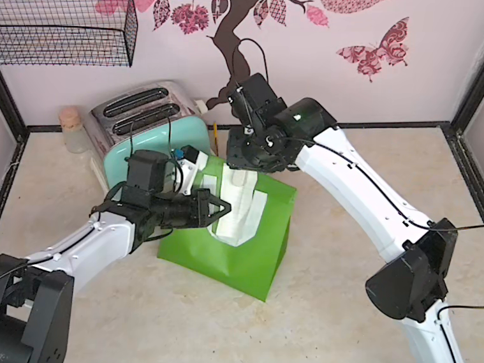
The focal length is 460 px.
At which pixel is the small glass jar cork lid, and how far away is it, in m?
(72, 117), 1.105 m
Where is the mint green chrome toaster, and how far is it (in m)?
(162, 115), 1.004 m
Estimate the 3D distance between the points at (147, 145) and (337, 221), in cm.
45.8
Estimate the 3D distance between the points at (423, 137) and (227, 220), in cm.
63.9
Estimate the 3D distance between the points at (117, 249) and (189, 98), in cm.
51.6
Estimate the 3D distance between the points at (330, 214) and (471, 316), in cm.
34.2
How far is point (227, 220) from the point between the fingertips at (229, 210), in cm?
1.9
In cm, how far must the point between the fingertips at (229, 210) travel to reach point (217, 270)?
12.0
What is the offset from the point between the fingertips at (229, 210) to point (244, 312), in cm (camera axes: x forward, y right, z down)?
3.5, 3.0, 20.5
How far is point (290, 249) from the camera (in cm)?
100.6
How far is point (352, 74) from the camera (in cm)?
116.9
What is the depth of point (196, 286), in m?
0.940
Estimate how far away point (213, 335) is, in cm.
88.5
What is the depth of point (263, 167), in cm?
78.7
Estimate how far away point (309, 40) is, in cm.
108.7
